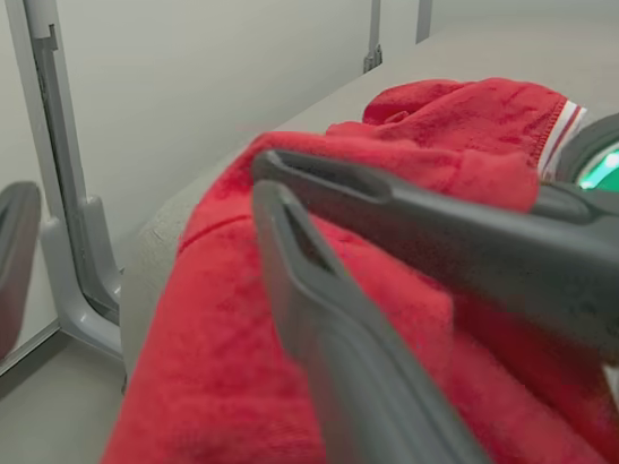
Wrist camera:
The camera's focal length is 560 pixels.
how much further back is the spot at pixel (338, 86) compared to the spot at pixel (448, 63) 52.3 cm.
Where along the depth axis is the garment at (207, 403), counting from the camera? 9.1 cm.
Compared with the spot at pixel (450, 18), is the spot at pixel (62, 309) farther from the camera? No.
